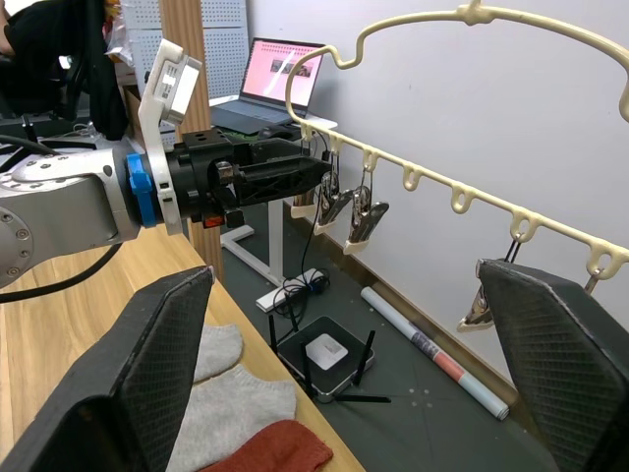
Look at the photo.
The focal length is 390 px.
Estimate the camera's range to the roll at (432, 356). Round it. 123 centimeters from the camera.
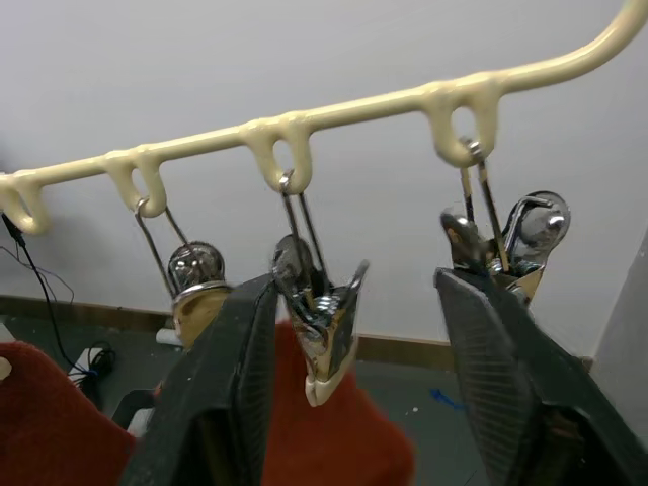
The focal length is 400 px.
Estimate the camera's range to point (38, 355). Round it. 18 centimeters from the camera.
